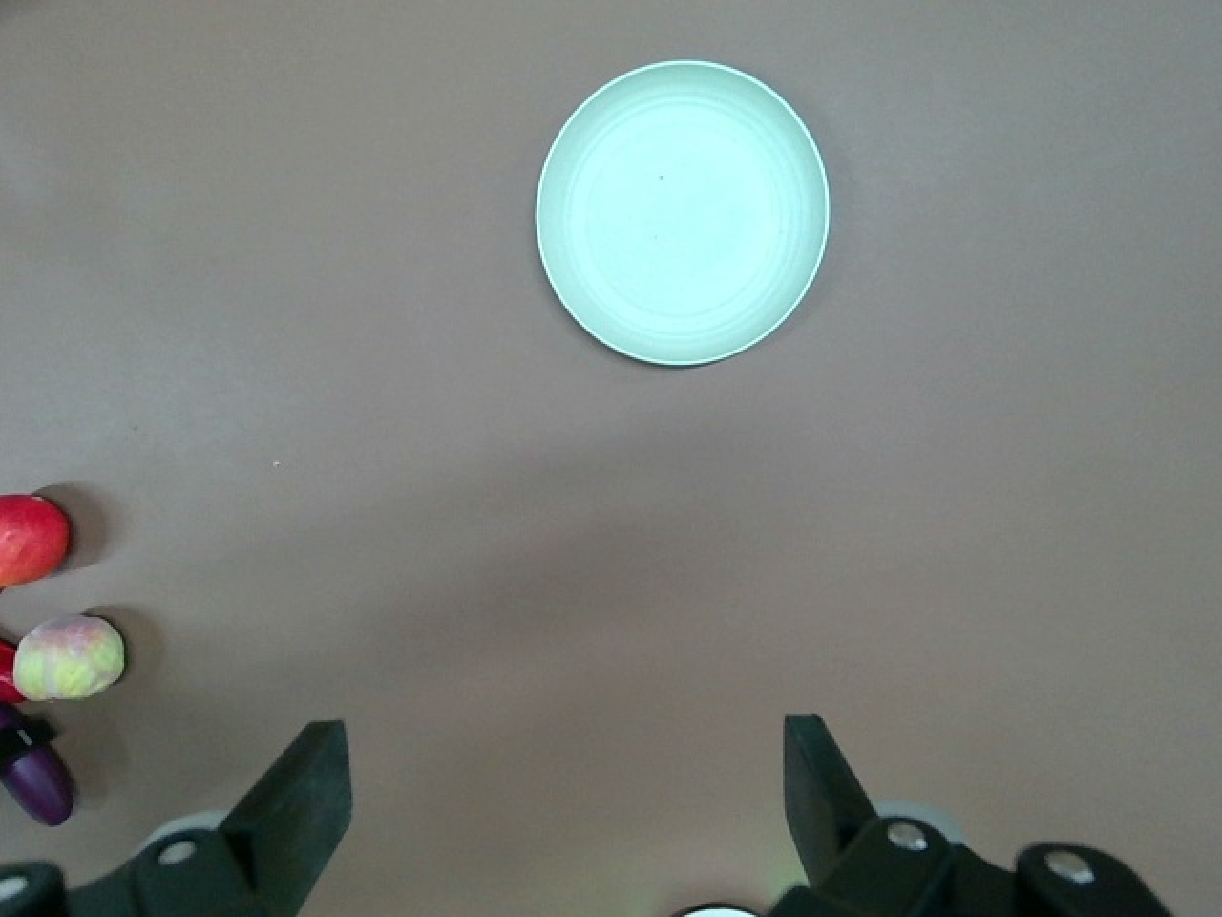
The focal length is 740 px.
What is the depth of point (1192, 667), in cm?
62.9
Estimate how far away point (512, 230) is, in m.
0.592
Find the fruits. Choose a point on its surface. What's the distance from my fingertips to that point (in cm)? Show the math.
Where the fingertips would meet: at (566, 730), depth ~ 16.4 cm
Fruits: at (27, 539), depth ~ 60.4 cm
Forward = object depth - fingertip depth = 60.4 - 16.4 = 44.0 cm
Right of the fingertips ~ -47.4 cm
Down from the fingertips ~ 0.5 cm
Straight-line distance = sqrt(forward**2 + right**2 + down**2) = sqrt(44.0**2 + (-47.4)**2 + 0.5**2) = 64.7 cm
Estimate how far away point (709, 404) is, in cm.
60.9
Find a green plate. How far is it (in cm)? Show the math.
Position in the image: (682, 211)
Opposite edges: (682, 62), (682, 365)
Size in pixels = 365 - 62 = 303 px
Real size ~ 22.6 cm
Distance from the camera = focal length * real size / size in pixels = 740 * 22.6 / 303 = 55.2 cm
